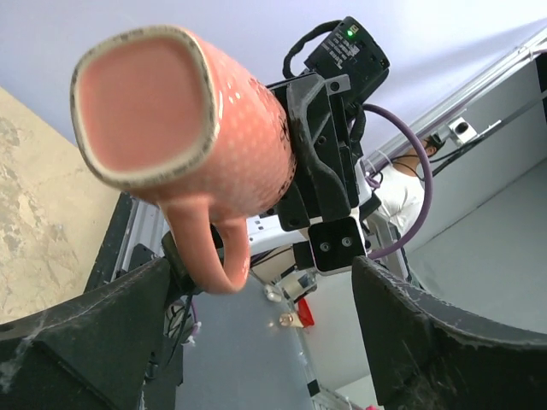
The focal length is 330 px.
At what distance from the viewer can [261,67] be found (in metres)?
0.631

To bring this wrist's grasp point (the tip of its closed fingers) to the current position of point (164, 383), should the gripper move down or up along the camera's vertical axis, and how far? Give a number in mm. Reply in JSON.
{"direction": "down", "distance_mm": 195}

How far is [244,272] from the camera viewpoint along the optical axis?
143mm

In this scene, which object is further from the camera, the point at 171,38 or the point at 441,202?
the point at 441,202

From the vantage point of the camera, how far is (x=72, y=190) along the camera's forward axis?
51.2cm

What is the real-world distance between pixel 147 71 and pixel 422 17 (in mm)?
728

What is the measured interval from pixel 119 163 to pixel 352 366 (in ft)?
9.809

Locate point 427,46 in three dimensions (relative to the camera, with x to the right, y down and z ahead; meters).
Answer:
(0.308, -0.332, 0.676)

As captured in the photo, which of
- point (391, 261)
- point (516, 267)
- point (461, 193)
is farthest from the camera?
point (461, 193)

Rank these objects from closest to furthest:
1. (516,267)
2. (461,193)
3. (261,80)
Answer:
1. (261,80)
2. (516,267)
3. (461,193)

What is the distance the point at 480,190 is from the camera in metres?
3.081

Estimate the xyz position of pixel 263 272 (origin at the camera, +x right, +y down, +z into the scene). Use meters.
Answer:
(-0.039, 0.181, 0.927)

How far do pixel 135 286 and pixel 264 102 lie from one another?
0.253ft

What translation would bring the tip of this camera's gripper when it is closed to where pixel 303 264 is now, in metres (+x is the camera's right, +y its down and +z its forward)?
(0.030, 0.022, 0.130)

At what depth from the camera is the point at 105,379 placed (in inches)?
3.60

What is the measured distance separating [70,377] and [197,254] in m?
0.046

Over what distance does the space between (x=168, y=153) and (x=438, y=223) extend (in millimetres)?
3479

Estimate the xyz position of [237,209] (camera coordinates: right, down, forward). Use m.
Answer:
(-0.015, 0.001, 0.127)

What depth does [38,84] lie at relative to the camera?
1.834 ft

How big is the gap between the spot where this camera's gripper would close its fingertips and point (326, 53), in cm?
20.0

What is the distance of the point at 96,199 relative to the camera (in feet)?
1.802

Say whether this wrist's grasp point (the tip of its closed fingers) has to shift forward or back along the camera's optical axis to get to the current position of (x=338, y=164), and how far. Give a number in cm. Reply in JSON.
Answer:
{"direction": "forward", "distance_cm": 7.3}

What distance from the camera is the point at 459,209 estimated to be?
123.83 inches

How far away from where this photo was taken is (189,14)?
22.12 inches

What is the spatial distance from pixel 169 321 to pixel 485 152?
313.7 centimetres

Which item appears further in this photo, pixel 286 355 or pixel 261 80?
pixel 286 355

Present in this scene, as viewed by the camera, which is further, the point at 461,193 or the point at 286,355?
the point at 461,193
